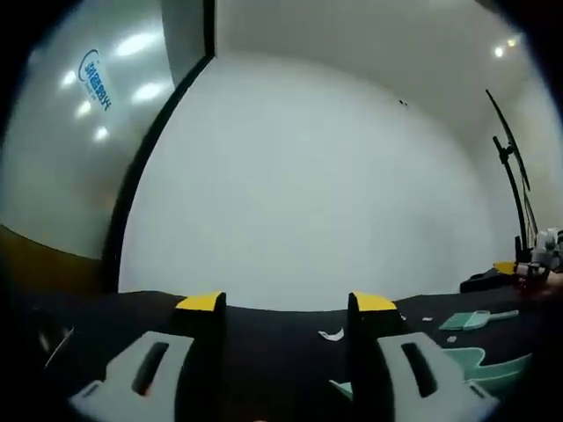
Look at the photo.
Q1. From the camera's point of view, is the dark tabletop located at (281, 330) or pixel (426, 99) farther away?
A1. pixel (426, 99)

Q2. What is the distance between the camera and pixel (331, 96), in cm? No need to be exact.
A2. 101 cm

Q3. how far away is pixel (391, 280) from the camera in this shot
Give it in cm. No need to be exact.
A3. 69 cm

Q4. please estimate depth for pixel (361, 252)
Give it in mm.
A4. 708 mm

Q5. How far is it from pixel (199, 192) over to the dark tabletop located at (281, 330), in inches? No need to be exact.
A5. 22 in

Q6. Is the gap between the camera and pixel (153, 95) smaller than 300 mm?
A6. no

